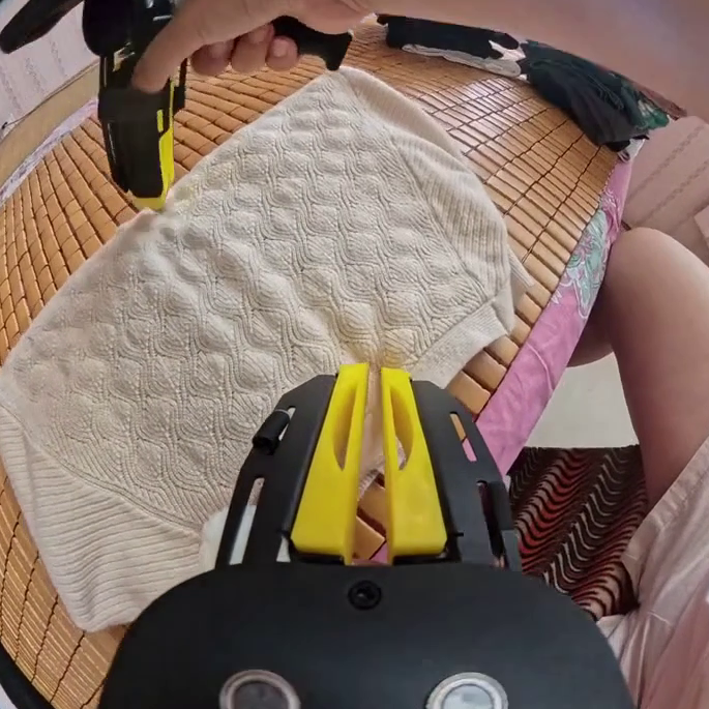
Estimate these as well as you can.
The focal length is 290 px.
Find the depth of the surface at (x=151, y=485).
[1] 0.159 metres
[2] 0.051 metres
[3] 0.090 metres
[1] 0.159 metres

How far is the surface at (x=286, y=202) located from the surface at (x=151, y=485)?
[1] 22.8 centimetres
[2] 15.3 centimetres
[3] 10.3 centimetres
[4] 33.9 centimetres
[1] 22.8 centimetres

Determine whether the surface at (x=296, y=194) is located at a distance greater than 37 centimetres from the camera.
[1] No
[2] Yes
[1] No

